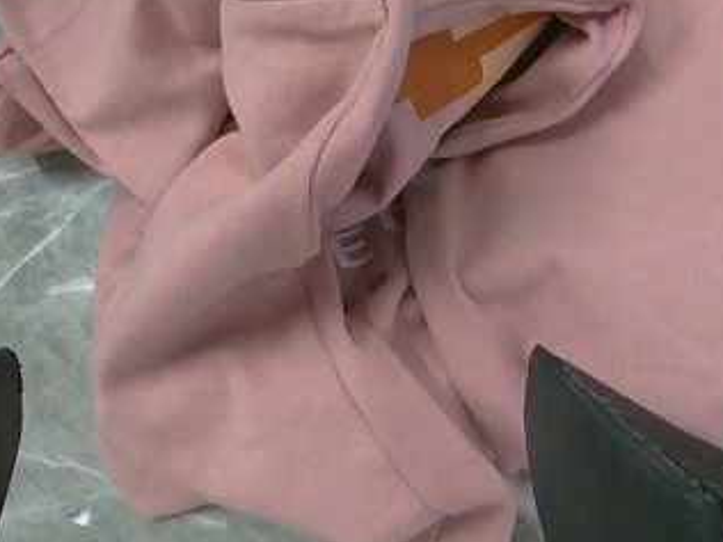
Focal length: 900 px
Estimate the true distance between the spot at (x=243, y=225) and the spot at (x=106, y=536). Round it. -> 6 inches.
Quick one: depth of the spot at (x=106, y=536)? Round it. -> 12 inches.
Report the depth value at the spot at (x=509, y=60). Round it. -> 10 inches.
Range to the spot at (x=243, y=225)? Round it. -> 8 inches.
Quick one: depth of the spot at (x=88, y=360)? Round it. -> 13 inches.
